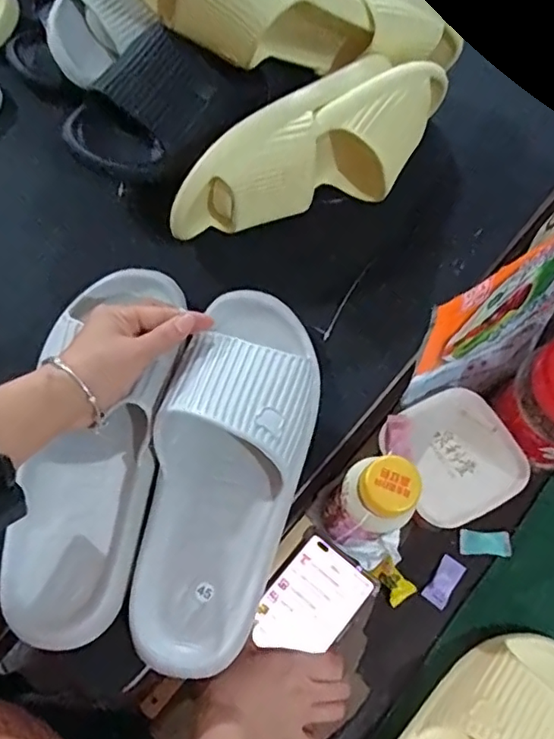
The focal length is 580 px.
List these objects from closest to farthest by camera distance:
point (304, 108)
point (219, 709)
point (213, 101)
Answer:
point (219, 709), point (304, 108), point (213, 101)

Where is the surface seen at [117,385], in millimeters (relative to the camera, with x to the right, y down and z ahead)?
(-108, 11, 388)

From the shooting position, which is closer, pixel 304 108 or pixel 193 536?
pixel 193 536

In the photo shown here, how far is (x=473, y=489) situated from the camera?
499 mm

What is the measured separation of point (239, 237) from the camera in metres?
0.543

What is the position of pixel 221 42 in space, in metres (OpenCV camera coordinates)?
(-0.048, -0.283, 0.498)

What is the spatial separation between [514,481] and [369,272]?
0.741ft

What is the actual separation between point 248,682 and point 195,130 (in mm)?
474

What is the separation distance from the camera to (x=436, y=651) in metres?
0.501

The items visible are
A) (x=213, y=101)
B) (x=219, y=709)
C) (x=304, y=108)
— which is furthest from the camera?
(x=213, y=101)

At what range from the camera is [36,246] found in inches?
21.36

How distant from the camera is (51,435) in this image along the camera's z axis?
369mm

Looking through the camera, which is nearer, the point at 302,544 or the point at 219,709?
the point at 219,709

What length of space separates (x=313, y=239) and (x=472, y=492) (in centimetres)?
27.1

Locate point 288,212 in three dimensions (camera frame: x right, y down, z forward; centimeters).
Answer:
(1.0, -14.6, 53.4)

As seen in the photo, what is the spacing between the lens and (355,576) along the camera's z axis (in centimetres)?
52.2

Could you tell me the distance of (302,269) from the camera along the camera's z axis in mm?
532

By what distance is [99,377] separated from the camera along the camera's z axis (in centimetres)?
37.8

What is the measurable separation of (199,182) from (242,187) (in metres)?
0.038

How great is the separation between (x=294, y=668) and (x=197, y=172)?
40.4 cm

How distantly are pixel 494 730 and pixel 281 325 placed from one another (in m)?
0.355

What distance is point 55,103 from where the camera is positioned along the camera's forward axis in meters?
0.608

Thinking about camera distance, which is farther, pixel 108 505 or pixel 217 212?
pixel 217 212
